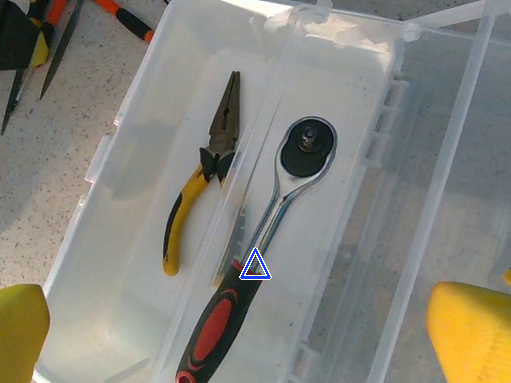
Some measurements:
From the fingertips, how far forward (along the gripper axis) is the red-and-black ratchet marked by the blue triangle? 78 mm
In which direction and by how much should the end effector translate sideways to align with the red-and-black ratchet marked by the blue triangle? 11 mm to the right
